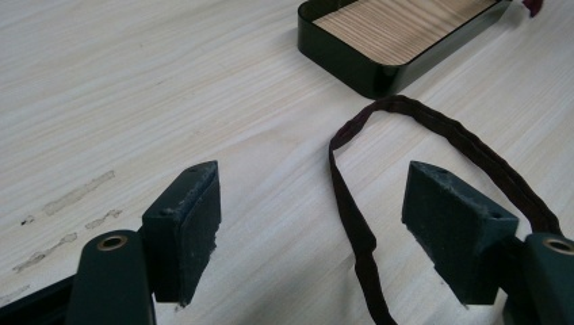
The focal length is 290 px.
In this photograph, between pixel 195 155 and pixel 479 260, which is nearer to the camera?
pixel 479 260

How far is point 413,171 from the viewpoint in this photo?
0.10 m

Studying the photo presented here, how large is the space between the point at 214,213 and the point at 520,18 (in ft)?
1.15

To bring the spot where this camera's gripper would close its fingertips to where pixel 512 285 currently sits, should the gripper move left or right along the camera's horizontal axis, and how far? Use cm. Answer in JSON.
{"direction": "right", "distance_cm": 4.1}

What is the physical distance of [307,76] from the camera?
0.23 metres

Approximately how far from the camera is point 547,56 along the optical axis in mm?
251

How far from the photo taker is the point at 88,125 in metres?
0.19

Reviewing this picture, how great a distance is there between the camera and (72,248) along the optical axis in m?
0.15

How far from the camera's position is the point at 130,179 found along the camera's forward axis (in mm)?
170

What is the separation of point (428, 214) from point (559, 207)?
0.14 m

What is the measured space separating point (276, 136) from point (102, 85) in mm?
136

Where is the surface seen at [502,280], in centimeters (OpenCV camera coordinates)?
(5.1, 2.8, 6.9)

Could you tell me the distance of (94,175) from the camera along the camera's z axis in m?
0.17

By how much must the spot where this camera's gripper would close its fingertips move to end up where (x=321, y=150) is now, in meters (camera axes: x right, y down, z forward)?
(0.012, -0.015, 0.073)

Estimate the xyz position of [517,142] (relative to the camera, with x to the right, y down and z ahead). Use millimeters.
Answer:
(154, -13, 195)

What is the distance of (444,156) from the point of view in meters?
0.19

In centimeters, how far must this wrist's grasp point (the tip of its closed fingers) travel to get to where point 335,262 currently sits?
5.6

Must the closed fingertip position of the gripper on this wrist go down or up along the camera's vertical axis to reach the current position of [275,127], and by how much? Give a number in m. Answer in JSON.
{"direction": "up", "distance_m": 0.030}

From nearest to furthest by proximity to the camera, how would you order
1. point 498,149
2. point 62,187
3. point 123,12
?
point 62,187, point 498,149, point 123,12

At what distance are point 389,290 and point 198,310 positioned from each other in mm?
90

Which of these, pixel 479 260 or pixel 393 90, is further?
pixel 393 90

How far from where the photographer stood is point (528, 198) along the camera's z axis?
166 millimetres

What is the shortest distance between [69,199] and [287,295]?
0.427ft

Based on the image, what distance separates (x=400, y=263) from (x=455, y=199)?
8.4cm

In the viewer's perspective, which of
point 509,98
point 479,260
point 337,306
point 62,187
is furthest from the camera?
point 509,98

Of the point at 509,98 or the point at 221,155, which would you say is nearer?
the point at 221,155

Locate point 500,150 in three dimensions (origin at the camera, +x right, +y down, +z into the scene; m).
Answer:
(0.140, -0.008, 0.191)
